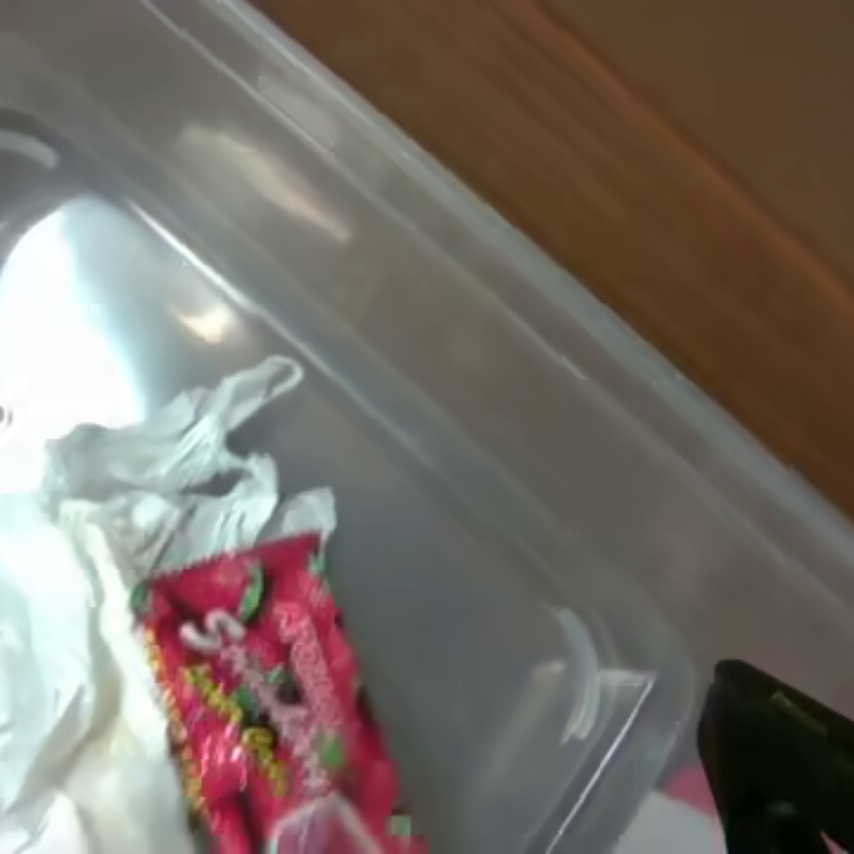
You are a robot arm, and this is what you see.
| the red snack wrapper at (276, 691) axial distance ahead of gripper (inches) | 2.9 |
| the red snack wrapper at (276, 691) horizontal side vs hand | left |
